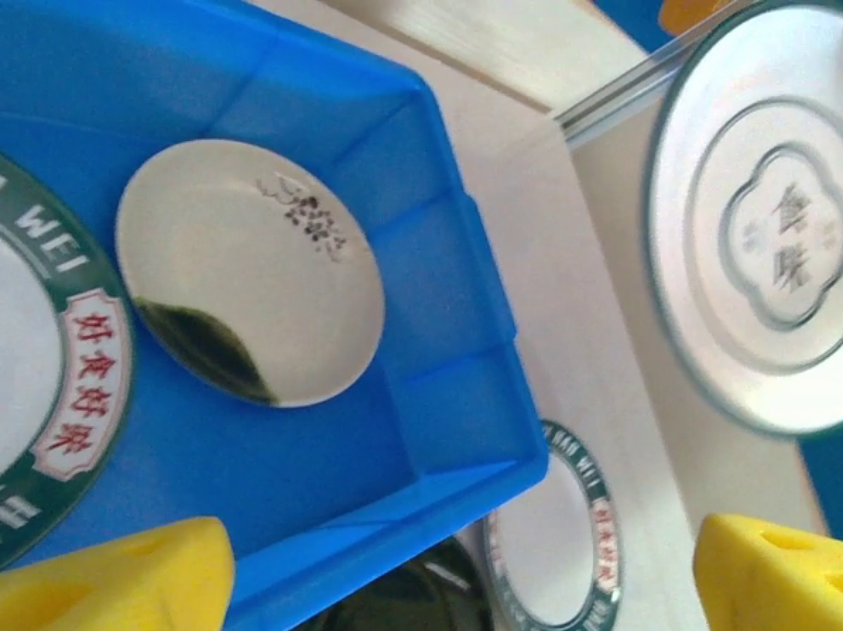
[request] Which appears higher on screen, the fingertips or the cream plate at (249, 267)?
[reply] the cream plate at (249, 267)
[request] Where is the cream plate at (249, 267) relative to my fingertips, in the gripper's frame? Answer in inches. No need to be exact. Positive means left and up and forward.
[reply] (5, -1, 9)
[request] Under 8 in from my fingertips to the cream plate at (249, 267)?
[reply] no
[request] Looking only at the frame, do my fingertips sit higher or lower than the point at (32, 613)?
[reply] higher
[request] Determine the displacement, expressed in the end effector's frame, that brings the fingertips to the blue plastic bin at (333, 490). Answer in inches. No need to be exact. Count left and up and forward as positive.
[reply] (3, -5, 7)
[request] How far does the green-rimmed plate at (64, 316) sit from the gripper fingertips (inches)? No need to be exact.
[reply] 8
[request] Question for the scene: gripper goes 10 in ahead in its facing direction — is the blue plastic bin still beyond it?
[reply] no
